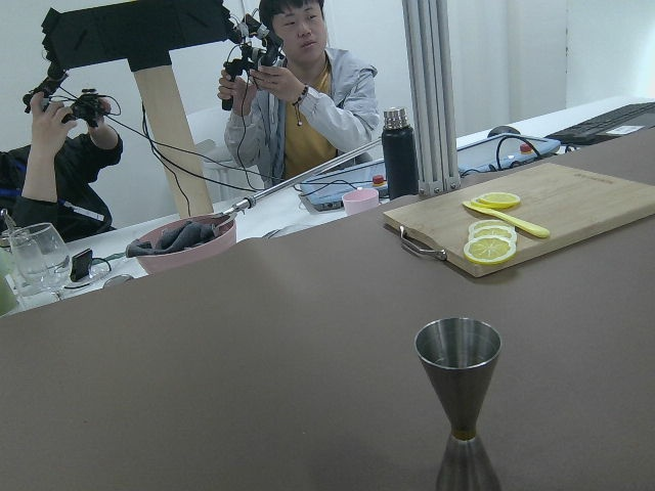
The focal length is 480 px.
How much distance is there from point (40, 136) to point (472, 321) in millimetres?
1293

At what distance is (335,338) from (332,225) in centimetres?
32.2

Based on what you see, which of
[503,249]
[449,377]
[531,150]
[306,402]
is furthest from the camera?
[531,150]

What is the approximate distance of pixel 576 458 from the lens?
314 millimetres

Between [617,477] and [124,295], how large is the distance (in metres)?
0.615

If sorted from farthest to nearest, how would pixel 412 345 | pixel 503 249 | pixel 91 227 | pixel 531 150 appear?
1. pixel 91 227
2. pixel 531 150
3. pixel 503 249
4. pixel 412 345

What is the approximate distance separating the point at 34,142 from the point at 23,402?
973 millimetres

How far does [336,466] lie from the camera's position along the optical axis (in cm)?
34.3

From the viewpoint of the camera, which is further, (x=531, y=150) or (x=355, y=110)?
(x=355, y=110)

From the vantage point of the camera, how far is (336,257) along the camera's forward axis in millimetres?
671

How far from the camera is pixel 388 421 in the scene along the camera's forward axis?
0.373 metres

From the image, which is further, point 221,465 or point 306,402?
point 306,402

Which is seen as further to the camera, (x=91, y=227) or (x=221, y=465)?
(x=91, y=227)

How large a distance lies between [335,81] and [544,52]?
1464 mm

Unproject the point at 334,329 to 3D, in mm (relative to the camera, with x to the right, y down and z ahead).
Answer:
(7, 87, 505)

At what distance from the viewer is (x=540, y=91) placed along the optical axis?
2.519 meters

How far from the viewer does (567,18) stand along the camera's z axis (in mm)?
2248

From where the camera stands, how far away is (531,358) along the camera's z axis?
410 millimetres

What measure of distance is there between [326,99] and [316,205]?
381 mm

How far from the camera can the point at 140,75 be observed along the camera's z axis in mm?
1172

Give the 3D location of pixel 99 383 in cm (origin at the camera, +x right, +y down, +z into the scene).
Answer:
(-23.5, 13.9, 49.1)

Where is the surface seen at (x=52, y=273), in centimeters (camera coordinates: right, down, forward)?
(-43.8, 4.0, 75.7)

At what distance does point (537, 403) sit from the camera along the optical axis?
14.32 inches
